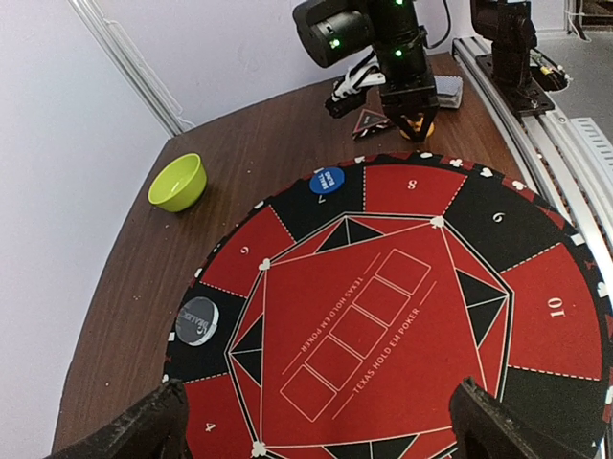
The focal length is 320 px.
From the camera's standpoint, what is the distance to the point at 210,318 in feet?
1.163

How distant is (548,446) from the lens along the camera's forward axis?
0.161 feet

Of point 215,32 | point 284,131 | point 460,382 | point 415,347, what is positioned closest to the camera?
point 460,382

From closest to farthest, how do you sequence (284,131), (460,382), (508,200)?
(460,382), (508,200), (284,131)

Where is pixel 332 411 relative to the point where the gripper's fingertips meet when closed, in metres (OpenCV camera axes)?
(0.014, 0.099, 0.162)

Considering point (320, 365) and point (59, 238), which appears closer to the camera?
point (320, 365)

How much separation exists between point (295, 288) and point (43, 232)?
469mm

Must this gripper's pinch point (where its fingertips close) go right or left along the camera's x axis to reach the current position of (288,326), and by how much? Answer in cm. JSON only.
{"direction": "left", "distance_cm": 2.8}

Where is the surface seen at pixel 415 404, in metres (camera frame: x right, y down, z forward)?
(0.082, 0.136, 0.234)

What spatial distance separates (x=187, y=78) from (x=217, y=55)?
106mm

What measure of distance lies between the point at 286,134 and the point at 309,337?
1.199 feet

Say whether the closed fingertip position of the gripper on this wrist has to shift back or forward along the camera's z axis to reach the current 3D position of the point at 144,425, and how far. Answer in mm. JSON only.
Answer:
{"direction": "back", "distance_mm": 27}

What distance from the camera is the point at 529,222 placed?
0.929ft

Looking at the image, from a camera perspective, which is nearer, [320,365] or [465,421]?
[465,421]

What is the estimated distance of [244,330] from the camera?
0.337 m

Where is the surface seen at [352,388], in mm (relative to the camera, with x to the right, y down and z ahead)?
(33, 131, 262)

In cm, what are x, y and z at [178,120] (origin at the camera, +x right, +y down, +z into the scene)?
(-36.9, -32.0, 77.8)

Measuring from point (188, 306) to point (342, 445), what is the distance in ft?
0.815

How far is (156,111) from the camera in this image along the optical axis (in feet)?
2.388

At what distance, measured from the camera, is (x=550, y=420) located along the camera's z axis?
0.591 feet

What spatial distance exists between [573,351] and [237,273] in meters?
0.370

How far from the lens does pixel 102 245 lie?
1.793 ft

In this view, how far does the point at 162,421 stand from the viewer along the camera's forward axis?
0.249ft

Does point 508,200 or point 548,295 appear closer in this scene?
point 548,295

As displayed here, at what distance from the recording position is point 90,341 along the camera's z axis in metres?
0.431

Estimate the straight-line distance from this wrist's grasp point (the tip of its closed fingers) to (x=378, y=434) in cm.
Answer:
18.2

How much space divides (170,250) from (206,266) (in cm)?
10.3
